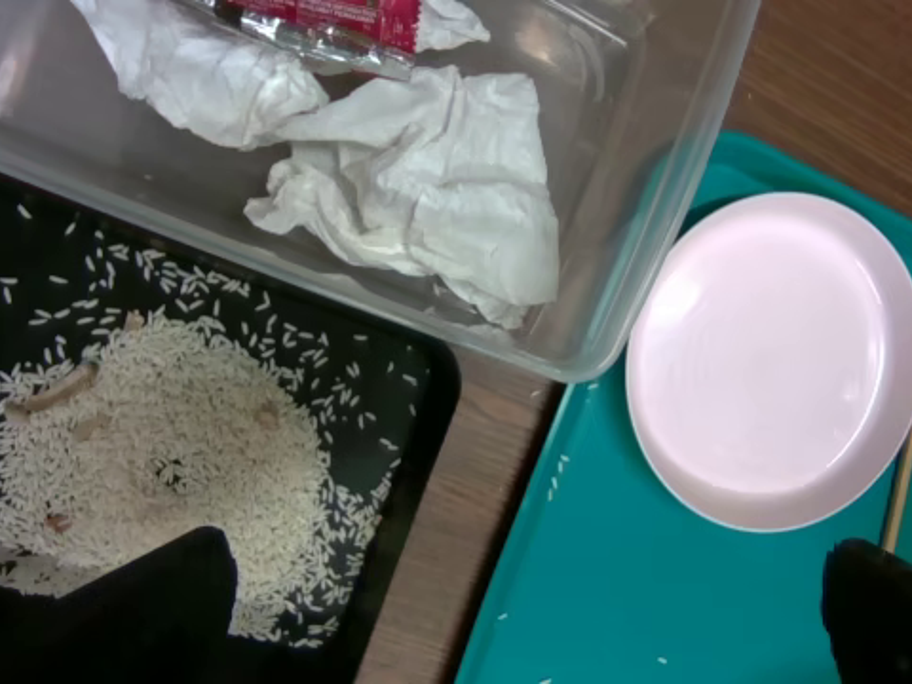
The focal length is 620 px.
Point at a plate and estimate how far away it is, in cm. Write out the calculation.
Location: (778, 348)
Edge pixels: (703, 513), (853, 212)
Size in the image = √((853 − 703)² + (513 − 212)²) = 336 px
True size ≈ 18.5 cm
Depth = focal length × true size / size in the image = 620 × 18.5 / 336 = 34.1 cm
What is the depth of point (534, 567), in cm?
33.6
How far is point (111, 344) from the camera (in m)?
0.277
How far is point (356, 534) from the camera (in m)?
0.311
